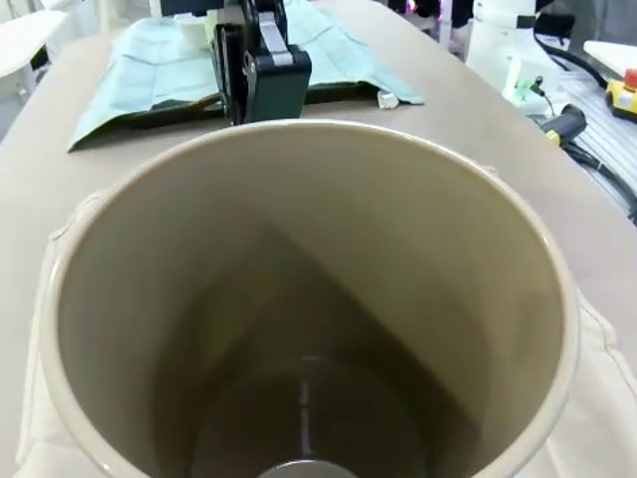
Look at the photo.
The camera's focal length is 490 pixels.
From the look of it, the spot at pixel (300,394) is 16.4 cm from the camera.
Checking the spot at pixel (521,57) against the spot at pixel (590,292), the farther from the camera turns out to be the spot at pixel (521,57).
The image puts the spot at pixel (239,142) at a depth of 11.8 cm.
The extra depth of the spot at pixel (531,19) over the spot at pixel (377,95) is 24.4 cm.
